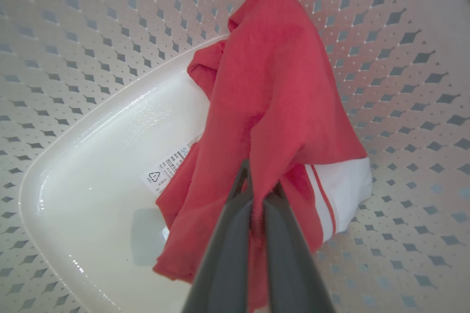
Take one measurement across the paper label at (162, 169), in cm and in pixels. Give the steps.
Real span ≈ 4.9 cm
Edge pixels: (148, 187), (185, 144)
Span in the image = √((185 − 148)² + (187 − 144)²) = 57 px
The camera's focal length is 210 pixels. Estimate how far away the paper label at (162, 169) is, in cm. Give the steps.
Distance = focal length × real span ÷ span in the image = 210 × 4.9 ÷ 57 = 18.1 cm
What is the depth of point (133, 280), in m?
0.179
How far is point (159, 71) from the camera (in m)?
0.173
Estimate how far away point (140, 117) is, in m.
0.181
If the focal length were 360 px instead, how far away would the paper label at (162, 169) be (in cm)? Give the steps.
Distance = focal length × real span ÷ span in the image = 360 × 4.9 ÷ 57 = 30.9 cm
